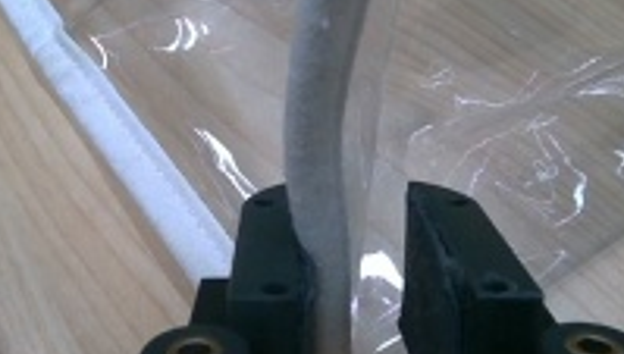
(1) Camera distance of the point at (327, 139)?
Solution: Approximately 7.3 centimetres
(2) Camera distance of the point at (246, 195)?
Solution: Approximately 13.1 centimetres
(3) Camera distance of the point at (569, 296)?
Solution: Approximately 13.3 centimetres
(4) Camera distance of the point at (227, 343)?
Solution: Approximately 6.7 centimetres
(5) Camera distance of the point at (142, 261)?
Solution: Approximately 13.1 centimetres
